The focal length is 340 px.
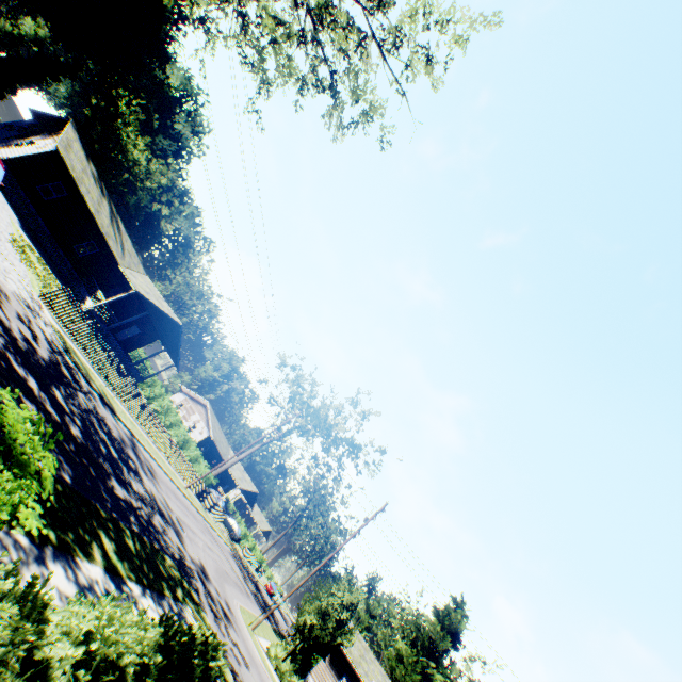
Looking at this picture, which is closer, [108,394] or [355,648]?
[108,394]

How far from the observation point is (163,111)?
7088cm

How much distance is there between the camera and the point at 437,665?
131ft

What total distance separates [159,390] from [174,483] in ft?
67.1

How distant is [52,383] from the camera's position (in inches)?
443

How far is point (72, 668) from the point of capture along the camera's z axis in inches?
170

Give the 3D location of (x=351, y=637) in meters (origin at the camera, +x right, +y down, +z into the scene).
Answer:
(0.68, 19.80, 22.75)

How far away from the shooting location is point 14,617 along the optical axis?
10.6 ft

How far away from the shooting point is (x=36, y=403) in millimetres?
9102

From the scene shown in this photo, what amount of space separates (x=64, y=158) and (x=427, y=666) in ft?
202

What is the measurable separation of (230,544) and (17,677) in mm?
44645

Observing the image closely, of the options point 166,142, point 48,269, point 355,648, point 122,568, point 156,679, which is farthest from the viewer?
point 166,142

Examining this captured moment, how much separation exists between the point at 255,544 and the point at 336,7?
73.1m

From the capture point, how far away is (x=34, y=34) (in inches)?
2721

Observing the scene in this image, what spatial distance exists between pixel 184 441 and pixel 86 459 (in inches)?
1228

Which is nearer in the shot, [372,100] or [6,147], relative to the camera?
[372,100]

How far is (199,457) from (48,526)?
110 ft

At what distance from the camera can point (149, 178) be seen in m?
54.4

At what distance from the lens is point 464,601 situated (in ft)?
143

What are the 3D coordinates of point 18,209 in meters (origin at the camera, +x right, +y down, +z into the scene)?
(-24.27, -9.91, 25.67)

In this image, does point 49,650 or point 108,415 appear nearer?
point 49,650

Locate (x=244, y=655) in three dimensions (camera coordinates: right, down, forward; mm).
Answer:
(-4490, 14660, 15875)

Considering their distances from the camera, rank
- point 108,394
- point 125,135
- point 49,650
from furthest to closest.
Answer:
point 125,135 → point 108,394 → point 49,650
